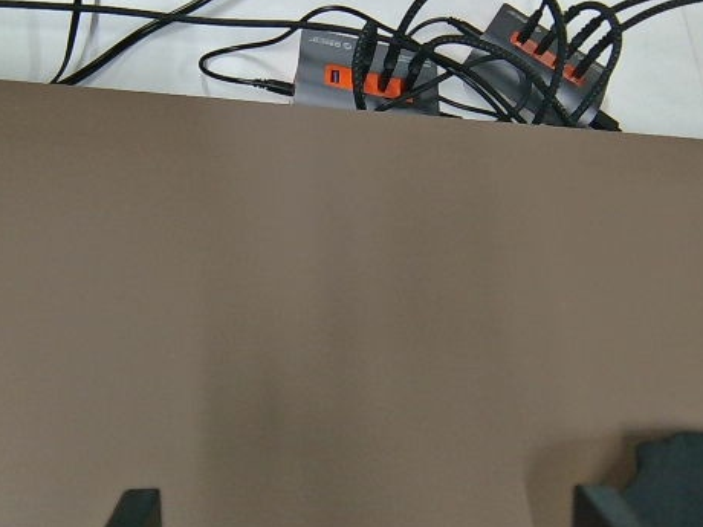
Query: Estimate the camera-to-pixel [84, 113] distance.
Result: 0.335 metres
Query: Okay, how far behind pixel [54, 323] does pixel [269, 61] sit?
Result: 0.147 metres
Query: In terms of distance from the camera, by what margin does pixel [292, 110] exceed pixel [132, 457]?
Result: 0.077 metres
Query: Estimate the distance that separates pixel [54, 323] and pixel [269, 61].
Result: 0.226 metres
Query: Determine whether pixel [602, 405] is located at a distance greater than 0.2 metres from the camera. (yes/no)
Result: yes
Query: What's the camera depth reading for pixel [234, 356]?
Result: 0.314 metres
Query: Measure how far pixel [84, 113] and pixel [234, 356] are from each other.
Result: 0.139 metres
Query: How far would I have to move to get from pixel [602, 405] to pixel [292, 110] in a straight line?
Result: 0.211 metres
